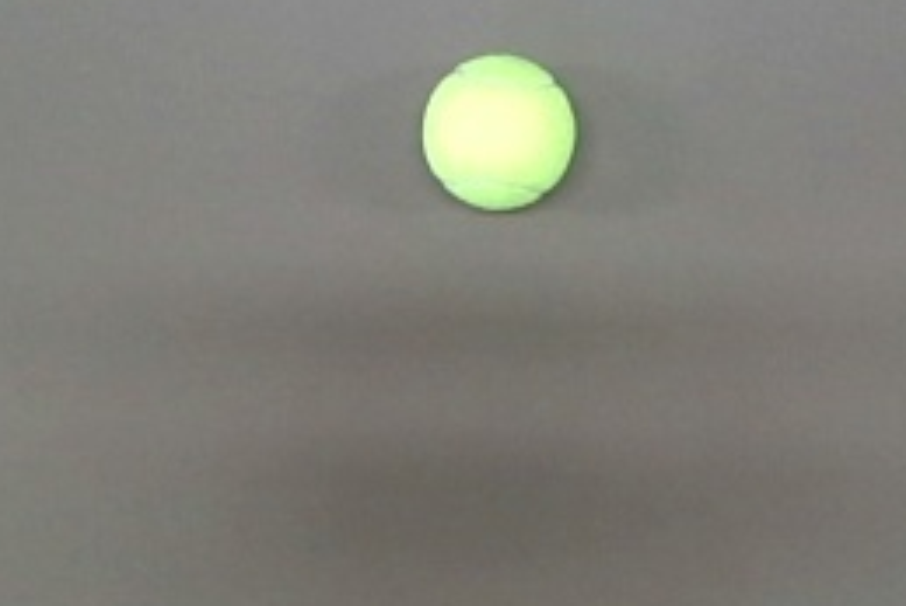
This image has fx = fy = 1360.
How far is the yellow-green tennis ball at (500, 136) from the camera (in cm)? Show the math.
Real size ≈ 6.4 cm
Edges: (500, 57), (500, 208)
Size in the image = 208 - 57 = 151 px
Depth = focal length * real size / size in the image = 1360 * 6.4 / 151 = 57.6 cm
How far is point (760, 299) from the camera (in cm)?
62.8
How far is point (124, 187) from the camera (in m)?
0.625
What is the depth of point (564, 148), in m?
0.581
